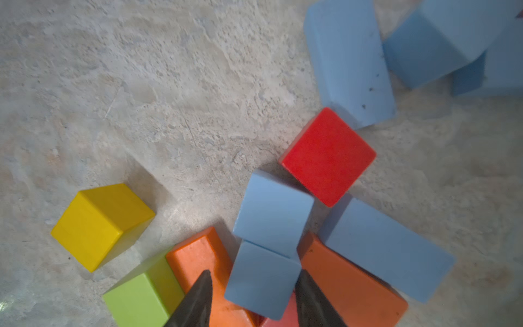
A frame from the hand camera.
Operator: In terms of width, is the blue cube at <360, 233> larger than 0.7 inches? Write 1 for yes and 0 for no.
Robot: 1
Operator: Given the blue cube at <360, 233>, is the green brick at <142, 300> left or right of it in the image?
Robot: Left
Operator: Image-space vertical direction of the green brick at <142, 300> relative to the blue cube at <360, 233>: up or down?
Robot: Down
